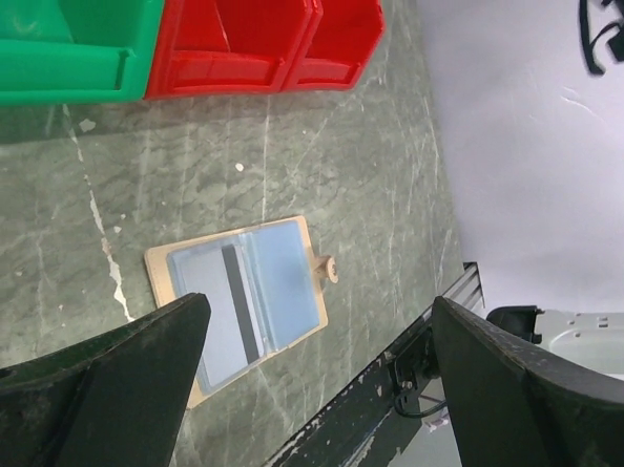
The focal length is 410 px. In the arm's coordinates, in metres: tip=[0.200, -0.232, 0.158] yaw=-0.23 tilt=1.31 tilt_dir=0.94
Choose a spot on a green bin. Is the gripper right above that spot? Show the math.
Green bin: at (68, 51)
Going straight down, the gripper lands at: (121, 320)
Offset right in the picture ~ -0.065 m
Offset up in the picture ~ 0.112 m
Picture right, in the arm's axes = (cos(yaw), sin(yaw)) = (cos(-0.23), sin(-0.23)) = (0.974, -0.228)
Picture up, in the arm's axes = (-sin(yaw), cos(yaw)) = (0.228, 0.974)
Move = offset right * picture right + offset up * picture up = -0.065 * (0.974, -0.228) + 0.112 * (0.228, 0.974) = (-0.038, 0.124) m
Target = tip + move = (0.200, -0.232) + (-0.038, 0.124) = (0.162, -0.108) m
Distance to move = sqrt((-0.038)**2 + 0.124**2) = 0.130 m
Lined up (within 0.02 m)? 0.130 >= 0.02, so no
